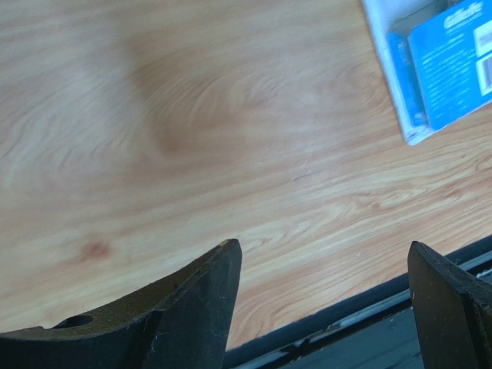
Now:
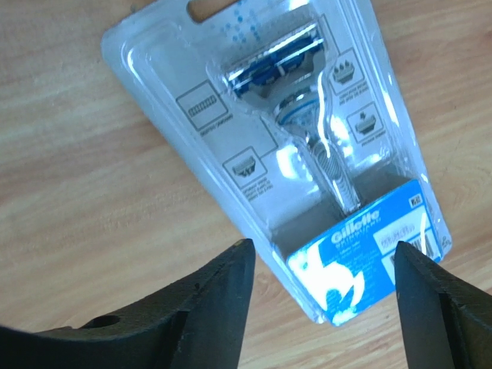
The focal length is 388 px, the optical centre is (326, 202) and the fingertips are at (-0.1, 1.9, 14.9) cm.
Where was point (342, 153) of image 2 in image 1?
out of view
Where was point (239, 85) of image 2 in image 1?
out of view
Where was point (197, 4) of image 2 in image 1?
out of view
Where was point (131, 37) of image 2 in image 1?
out of view
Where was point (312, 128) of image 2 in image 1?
out of view
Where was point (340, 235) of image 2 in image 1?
[451, 21]
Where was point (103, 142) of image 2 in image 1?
out of view
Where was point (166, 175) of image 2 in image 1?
out of view
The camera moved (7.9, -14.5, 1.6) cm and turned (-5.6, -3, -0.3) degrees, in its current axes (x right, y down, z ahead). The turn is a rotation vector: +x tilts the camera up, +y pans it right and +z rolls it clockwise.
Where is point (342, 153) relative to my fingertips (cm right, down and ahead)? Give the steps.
In image 1: out of view, so can't triangulate
Depth by eye ≈ 19.3 cm
Right of the camera = (x - centre x) * depth / focal length = (342 - 326) * 19.3 / 388 = 0.8 cm
Down from the camera = (y - centre y) * depth / focal length = (153 - 202) * 19.3 / 388 = -2.4 cm
Offset = (right, down, depth) - fingertips = (0.8, -2.4, 19.3) - (-0.1, 1.9, 14.9) = (0.9, -4.3, 4.4) cm
If I closed now, would that point be between the fingertips? no
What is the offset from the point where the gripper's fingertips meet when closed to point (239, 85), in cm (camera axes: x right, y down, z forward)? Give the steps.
In image 1: out of view, so can't triangulate
Depth by eye ≈ 15.5 cm
Right of the camera = (x - centre x) * depth / focal length = (239 - 326) * 15.5 / 388 = -3.5 cm
Down from the camera = (y - centre y) * depth / focal length = (85 - 202) * 15.5 / 388 = -4.7 cm
Offset = (right, down, depth) - fingertips = (-3.5, -4.7, 15.5) - (-0.1, 1.9, 14.9) = (-3.4, -6.6, 0.6) cm
If I closed now, would that point be between the fingertips? no
